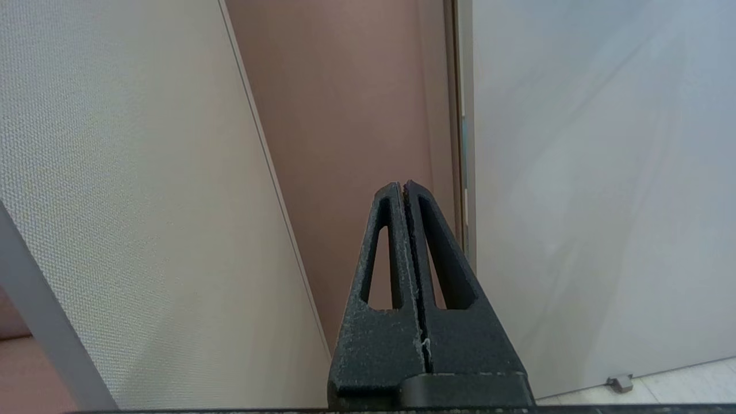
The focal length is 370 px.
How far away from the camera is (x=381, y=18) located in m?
0.510

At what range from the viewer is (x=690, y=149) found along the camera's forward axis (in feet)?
1.814

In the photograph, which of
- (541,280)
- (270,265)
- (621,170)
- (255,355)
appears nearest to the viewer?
(255,355)

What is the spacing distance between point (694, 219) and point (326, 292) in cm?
66.2

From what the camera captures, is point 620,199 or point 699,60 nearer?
point 699,60

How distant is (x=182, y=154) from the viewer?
30.1cm

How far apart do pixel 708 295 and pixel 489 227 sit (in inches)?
18.73

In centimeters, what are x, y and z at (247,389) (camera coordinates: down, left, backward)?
(16.9, 11.6, -35.6)

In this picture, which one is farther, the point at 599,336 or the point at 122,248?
the point at 599,336

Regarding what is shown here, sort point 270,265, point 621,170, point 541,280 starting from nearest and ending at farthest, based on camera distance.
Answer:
point 270,265, point 621,170, point 541,280

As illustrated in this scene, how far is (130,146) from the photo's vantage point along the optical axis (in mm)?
237

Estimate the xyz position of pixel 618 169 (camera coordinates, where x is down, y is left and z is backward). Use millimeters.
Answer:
(-67, -382, -565)

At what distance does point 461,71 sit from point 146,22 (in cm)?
36.7

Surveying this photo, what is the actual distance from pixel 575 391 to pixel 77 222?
3.095 feet

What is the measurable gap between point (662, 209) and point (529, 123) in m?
0.289

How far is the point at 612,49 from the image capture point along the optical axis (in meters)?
0.481

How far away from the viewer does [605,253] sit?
25.27 inches

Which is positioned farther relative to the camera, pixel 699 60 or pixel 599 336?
pixel 599 336

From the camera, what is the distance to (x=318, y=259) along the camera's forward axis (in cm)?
71.8

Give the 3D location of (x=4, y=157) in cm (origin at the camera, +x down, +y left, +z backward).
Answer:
(-2.3, 15.2, -15.4)

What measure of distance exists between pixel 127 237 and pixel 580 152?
573 millimetres

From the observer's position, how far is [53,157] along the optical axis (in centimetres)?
17.8

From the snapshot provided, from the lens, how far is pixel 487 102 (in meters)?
0.510
